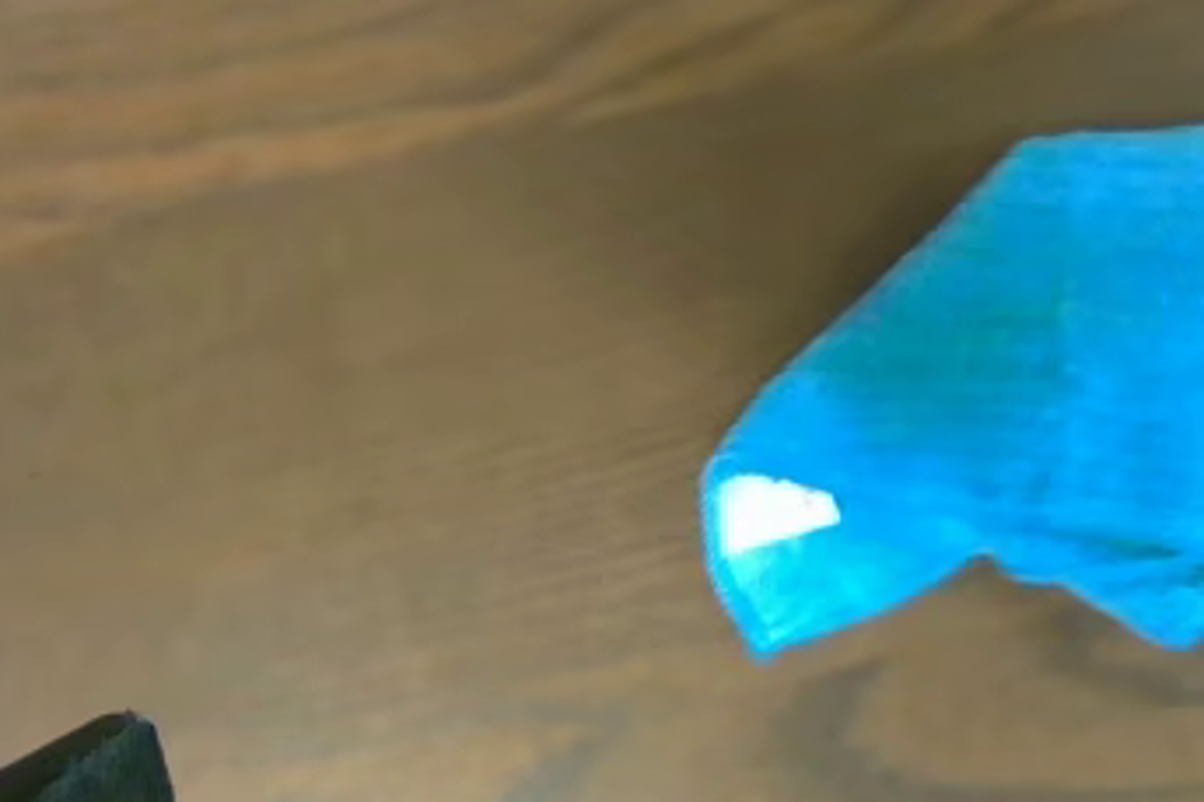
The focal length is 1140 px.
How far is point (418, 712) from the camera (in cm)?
30.7
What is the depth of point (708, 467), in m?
0.305
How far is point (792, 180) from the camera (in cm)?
35.2
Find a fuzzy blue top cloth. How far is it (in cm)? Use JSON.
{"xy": [1160, 386], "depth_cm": 30.5}
